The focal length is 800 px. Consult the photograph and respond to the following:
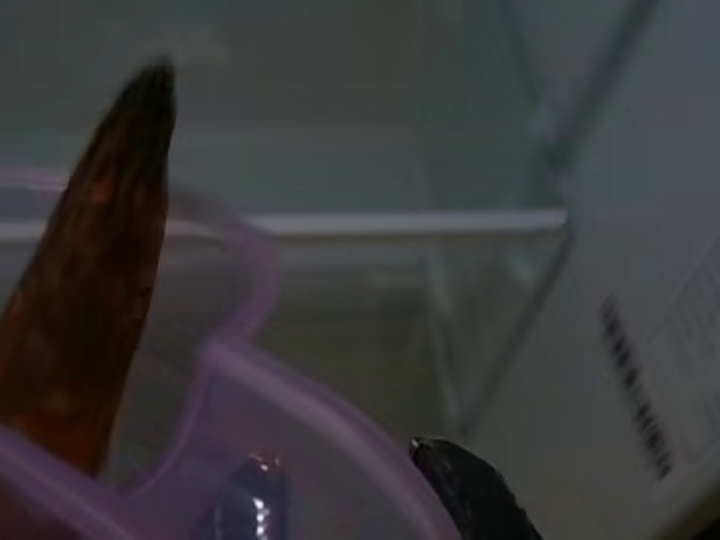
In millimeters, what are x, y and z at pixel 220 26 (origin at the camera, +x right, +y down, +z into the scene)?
(-83, -142, 478)

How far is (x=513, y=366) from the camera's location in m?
0.36

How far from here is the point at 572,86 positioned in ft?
0.97

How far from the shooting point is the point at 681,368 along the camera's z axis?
0.724ft

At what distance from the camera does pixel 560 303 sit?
308 mm

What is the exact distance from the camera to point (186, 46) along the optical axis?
0.48m

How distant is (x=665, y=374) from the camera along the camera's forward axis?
229 millimetres

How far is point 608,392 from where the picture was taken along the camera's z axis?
0.871ft

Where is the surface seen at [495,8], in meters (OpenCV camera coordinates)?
(0.060, -0.116, 0.379)

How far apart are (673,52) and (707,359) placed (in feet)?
0.27

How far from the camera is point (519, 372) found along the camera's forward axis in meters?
0.35

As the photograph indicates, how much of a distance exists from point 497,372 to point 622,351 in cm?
13.2

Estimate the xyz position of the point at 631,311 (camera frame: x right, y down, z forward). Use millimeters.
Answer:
(81, 13, 250)

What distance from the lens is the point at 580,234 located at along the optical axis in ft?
0.95
